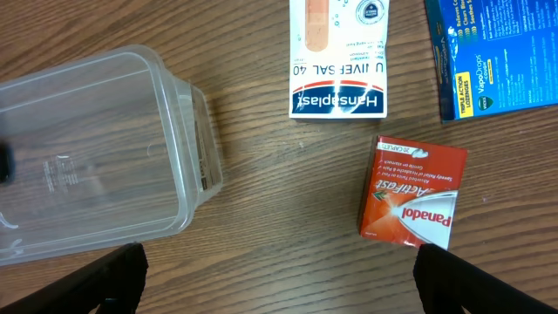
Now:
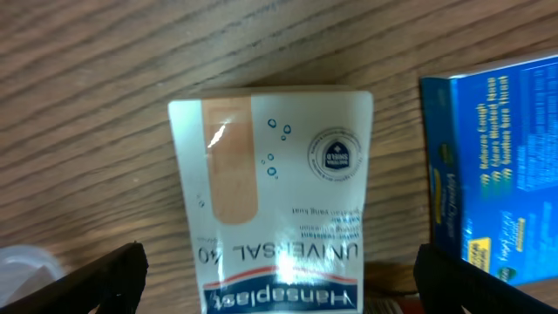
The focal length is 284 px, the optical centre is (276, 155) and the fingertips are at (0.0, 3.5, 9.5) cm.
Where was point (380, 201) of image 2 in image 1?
[402, 74]
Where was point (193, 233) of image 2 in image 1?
[292, 58]
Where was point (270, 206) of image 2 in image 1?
[334, 42]
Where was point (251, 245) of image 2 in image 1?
[322, 66]
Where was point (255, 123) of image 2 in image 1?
out of view
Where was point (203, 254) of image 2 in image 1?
[296, 69]
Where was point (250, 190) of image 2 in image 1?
[325, 32]
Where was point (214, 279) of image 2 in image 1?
[299, 85]
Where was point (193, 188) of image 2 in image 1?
[296, 30]
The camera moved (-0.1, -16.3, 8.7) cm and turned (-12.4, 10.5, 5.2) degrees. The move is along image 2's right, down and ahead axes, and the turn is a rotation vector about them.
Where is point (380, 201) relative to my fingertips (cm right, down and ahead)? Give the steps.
In image 1: (402, 74)
Lens distortion: small
Without the rotation = (402, 74) rotated by (12.4, -10.5, -5.2) degrees = (341, 0)
Parallax in y = 0 - 201 = -201 px
Pixels from centre = 0 - 155 = -155 px
Depth = (focal length * move down - pixels from centre * move ahead) / parallax = (284 * (-16.3) - (-155) * 8.7) / (-201) = (-4629.2 - (-1348.5)) / (-201) = -3280.7 / (-201) = 16.3 cm
Right of the camera = (x - centre x) * depth / focal length = (380 - 276) * 16.3 / 284 = 6.0 cm
Down from the camera = (y - centre y) * depth / focal length = (201 - 155) * 16.3 / 284 = 2.6 cm
From the fingertips = (right, down, depth) - fingertips = (6.0, 2.6, 16.3) - (0.0, 3.5, 9.5) = (6.0, -0.9, 6.8) cm
Between the fingers? no
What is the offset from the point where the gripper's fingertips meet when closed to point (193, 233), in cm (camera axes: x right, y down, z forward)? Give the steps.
In image 1: (292, 58)
Lens distortion: small
Without the rotation = (292, 58) rotated by (12.4, -10.5, -5.2) degrees = (226, -18)
Parallax in y = -18 - 233 = -251 px
Pixels from centre = -18 - 155 = -173 px
Depth = (focal length * move down - pixels from centre * move ahead) / parallax = (284 * (-16.3) - (-173) * 8.7) / (-251) = (-4629.2 - (-1505.1)) / (-251) = -3124.1 / (-251) = 12.4 cm
Right of the camera = (x - centre x) * depth / focal length = (193 - 276) * 12.4 / 284 = -3.6 cm
Down from the camera = (y - centre y) * depth / focal length = (233 - 155) * 12.4 / 284 = 3.4 cm
From the fingertips = (right, down, depth) - fingertips = (-3.6, 3.4, 12.4) - (0.0, 3.5, 9.5) = (-3.6, -0.1, 2.9) cm
Between the fingers? no
